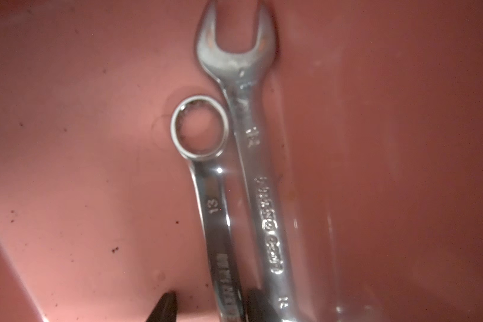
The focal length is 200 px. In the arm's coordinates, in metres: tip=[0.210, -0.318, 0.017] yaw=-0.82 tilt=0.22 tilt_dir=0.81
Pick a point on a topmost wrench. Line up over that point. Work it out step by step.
Topmost wrench: pixel (238, 71)
Where the gripper would land: (214, 294)
Error right in the image ≈ 0.009 m
Error up in the image ≈ 0.090 m
Image right, in the arm's axes = (cos(yaw), sin(yaw)) = (cos(-0.82), sin(-0.82)) = (0.682, -0.731)
Image up, in the arm's axes = (-sin(yaw), cos(yaw)) = (0.731, 0.682)
Move = error right × image right + error up × image up = 0.009 × (0.682, -0.731) + 0.090 × (0.731, 0.682) = (0.072, 0.055) m
Goal = tip + move = (0.210, -0.318) + (0.072, 0.055) = (0.282, -0.263) m
Distance to move = √(0.072² + 0.055²) = 0.091 m
Already lined up (within 0.02 m)? 0.091 ≥ 0.02, so no
